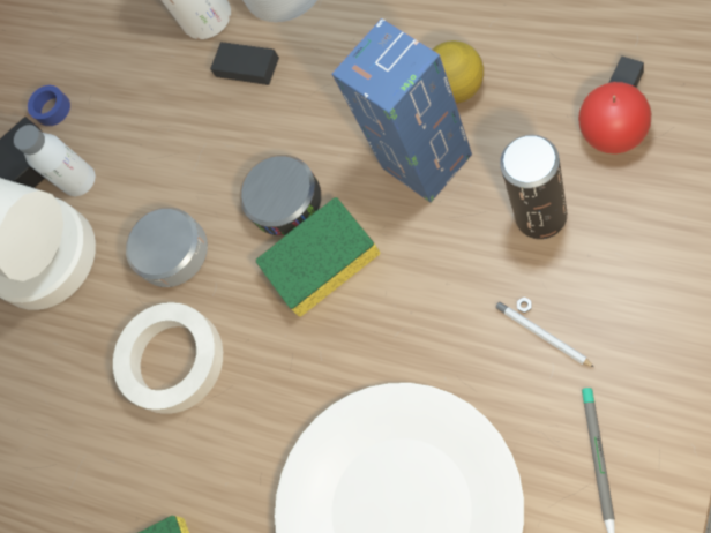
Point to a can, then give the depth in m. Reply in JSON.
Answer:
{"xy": [166, 247], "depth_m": 1.041}

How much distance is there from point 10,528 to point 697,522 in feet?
2.25

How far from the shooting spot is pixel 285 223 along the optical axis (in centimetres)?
101.8

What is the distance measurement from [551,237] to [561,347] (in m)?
0.12

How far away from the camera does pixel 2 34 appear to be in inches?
49.64

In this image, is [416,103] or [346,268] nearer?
[416,103]

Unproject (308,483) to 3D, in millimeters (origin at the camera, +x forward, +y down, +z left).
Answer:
(932, 211, 45)

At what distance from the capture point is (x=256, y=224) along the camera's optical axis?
103.2 cm

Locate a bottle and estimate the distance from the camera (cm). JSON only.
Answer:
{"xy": [54, 160], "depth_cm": 107.0}

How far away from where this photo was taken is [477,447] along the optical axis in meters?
0.90

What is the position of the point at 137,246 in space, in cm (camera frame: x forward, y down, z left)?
(105.1, -2.2, 23.7)

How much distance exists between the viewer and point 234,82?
113.7 centimetres

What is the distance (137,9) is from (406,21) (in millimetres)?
354

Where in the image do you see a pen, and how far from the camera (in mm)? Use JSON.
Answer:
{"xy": [599, 460], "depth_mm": 871}

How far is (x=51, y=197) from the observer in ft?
3.34

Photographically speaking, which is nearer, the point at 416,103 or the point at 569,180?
the point at 416,103

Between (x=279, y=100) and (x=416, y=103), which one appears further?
(x=279, y=100)

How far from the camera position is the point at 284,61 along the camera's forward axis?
1129 mm

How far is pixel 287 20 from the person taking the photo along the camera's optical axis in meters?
1.15

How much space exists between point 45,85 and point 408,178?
0.49 metres
